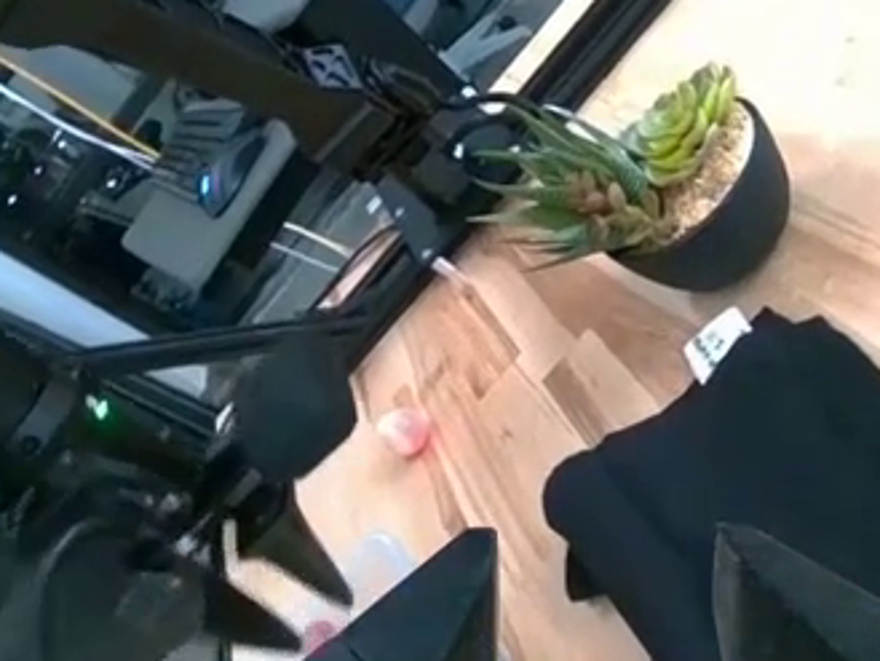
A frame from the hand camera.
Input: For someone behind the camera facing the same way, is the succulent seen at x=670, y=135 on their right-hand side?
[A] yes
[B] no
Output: A
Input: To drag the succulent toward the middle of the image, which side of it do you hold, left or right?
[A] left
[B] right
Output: A
